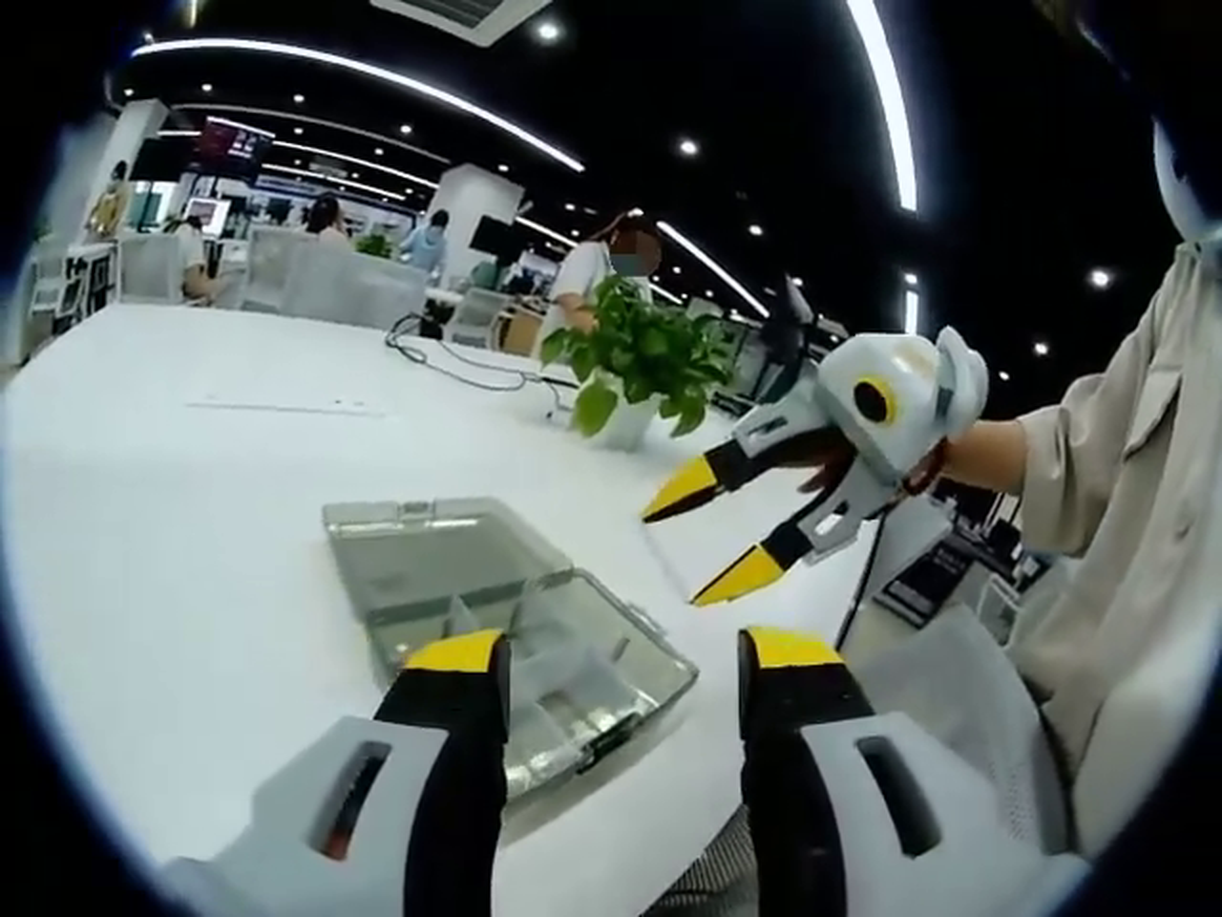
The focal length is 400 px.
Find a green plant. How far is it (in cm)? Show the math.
Location: (669, 354)
Opposite edges: (578, 427), (687, 318)
Span in the image = √((687 - 578)² + (427 - 318)²) = 154 px
Real span ≈ 27.5 cm
Distance from the camera = focal length × real span / span in the image = 400 × 27.5 / 154 = 71.4 cm
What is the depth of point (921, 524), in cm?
111.9
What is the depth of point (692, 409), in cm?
71.0
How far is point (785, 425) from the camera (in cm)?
22.4
